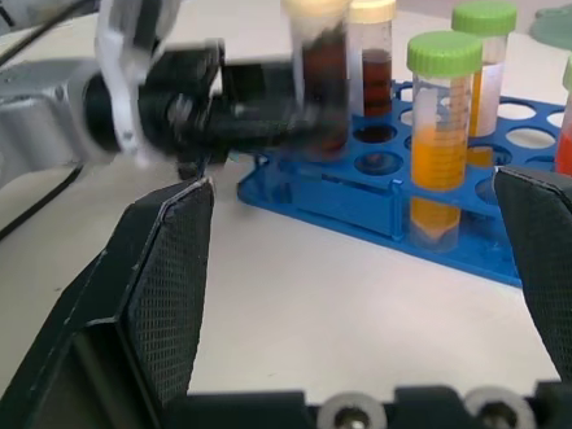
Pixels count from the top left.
(1) Please determine how far apart the spot at pixel [467, 55] and the spot at pixel [477, 218] are.
1) 315 millimeters 2) 175 millimeters 3) 97 millimeters 4) 54 millimeters
Solution: 3) 97 millimeters
(2) Please determine how far apart the spot at pixel [26, 149] and the spot at pixel [323, 360] are.
1) 185 millimeters 2) 69 millimeters 3) 303 millimeters 4) 113 millimeters
Solution: 1) 185 millimeters
(3) Please determine how far apart the spot at pixel [263, 355] and the spot at pixel [173, 200] are.
1) 357 millimeters 2) 167 millimeters
Solution: 2) 167 millimeters
(4) Looking at this photo, what's the depth of the spot at pixel [263, 355]?
1) 128 millimeters 2) 68 millimeters 3) 239 millimeters 4) 448 millimeters
Solution: 3) 239 millimeters
(5) which one closer to camera, the spot at pixel [26, 149] or the spot at pixel [467, 55]?
1) the spot at pixel [26, 149] 2) the spot at pixel [467, 55]
Solution: 2) the spot at pixel [467, 55]
(6) How far is the spot at pixel [314, 25] from me, looking through this camera?
1) 228 millimeters 2) 405 millimeters 3) 129 millimeters
Solution: 1) 228 millimeters
(7) Compute the depth of the spot at pixel [323, 360] in camera coordinates.
1) 233 millimeters 2) 359 millimeters 3) 151 millimeters 4) 98 millimeters
Solution: 1) 233 millimeters
(8) What is the range offset of the spot at pixel [477, 218] behind the spot at pixel [173, 200]?
1) 190 millimeters 2) 131 millimeters 3) 91 millimeters
Solution: 1) 190 millimeters
